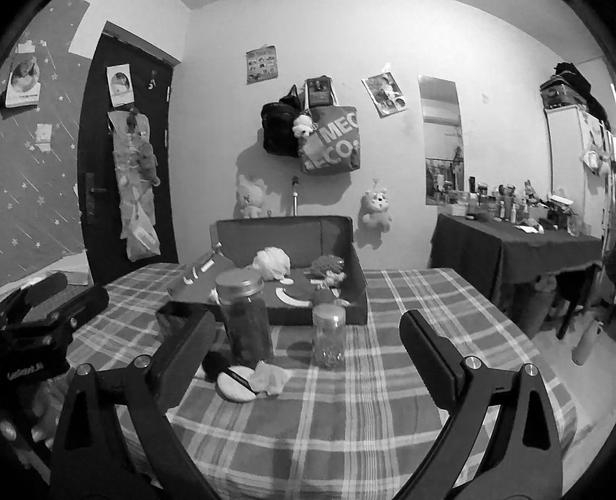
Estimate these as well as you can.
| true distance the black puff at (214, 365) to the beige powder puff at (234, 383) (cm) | 3.5 |
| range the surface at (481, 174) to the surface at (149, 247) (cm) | 210.1 |
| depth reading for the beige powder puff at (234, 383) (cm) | 23.5 |
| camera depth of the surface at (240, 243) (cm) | 61.6 |
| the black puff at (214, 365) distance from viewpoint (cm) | 25.0 |
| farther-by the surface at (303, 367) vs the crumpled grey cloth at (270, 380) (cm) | 4.2 |
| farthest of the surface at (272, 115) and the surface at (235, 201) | surface at (235, 201) |
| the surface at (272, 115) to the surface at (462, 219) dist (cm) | 116.3 |
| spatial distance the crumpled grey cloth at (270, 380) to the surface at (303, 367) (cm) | 5.6 |
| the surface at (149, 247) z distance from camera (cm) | 111.0 |
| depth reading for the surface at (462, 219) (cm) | 111.3 |
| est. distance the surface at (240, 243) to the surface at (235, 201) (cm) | 95.3 |
